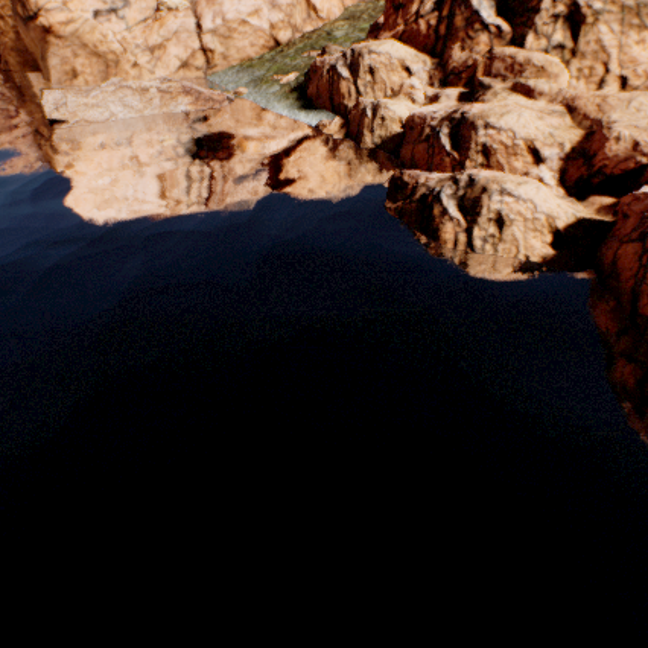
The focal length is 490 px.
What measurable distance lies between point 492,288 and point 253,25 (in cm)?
3968

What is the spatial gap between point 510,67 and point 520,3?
4.03 metres

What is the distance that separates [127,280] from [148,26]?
140 ft

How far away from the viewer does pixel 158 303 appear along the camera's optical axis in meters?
14.4

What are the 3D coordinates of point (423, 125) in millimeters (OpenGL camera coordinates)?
(4796, 9680, -22814)

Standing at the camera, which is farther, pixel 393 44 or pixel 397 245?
pixel 393 44

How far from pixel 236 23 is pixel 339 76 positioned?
20000 millimetres

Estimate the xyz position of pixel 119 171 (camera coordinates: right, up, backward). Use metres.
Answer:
(-10.31, 7.78, -23.24)

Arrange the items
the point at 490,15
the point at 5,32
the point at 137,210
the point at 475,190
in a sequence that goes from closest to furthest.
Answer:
1. the point at 475,190
2. the point at 137,210
3. the point at 490,15
4. the point at 5,32

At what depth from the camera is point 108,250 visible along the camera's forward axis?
16881 millimetres

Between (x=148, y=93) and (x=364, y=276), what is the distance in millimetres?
25502

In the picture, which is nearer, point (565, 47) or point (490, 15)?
point (565, 47)

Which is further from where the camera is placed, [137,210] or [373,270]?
[137,210]

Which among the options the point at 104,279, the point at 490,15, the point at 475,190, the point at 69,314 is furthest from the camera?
the point at 490,15

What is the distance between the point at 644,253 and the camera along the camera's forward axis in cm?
1390

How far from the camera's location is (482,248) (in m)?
17.2

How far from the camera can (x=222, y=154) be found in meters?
25.3

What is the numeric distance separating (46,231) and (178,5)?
41.4 m

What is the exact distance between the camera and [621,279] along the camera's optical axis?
581 inches

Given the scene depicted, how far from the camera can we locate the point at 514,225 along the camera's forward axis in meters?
16.9

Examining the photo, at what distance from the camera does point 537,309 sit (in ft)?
48.1

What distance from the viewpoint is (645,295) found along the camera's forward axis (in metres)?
13.6

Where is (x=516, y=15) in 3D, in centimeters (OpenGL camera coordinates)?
(1035, 1665, -2502)
